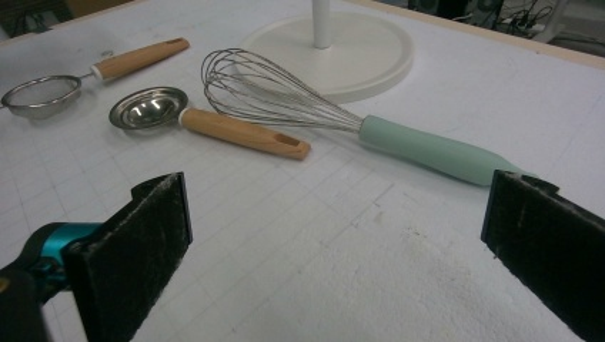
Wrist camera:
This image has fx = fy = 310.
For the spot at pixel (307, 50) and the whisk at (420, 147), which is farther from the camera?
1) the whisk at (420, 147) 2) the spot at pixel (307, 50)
2
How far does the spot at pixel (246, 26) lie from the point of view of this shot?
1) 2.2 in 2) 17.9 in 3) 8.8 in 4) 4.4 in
2
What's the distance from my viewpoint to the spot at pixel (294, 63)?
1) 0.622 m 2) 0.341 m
2
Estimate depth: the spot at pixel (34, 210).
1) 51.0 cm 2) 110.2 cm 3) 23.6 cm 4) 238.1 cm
3
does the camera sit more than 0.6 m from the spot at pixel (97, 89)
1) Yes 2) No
2
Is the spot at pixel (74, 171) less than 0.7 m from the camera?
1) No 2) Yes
2
